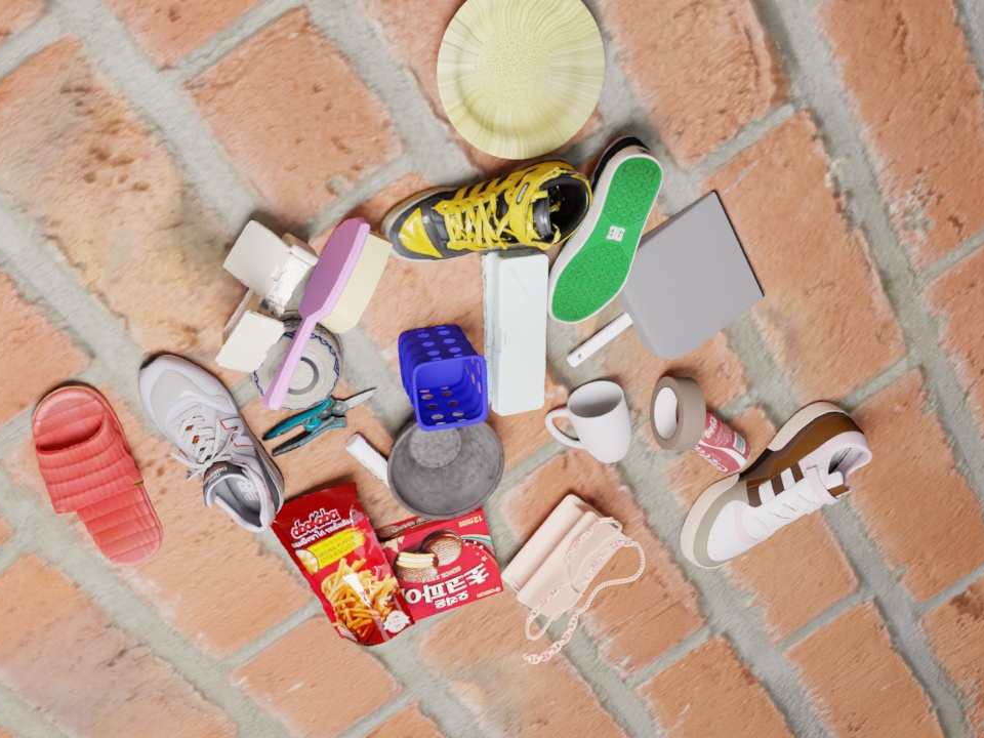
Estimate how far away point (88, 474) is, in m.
1.057
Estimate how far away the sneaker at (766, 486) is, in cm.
126.9
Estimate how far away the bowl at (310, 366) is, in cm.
108.0
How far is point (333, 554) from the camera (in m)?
1.148
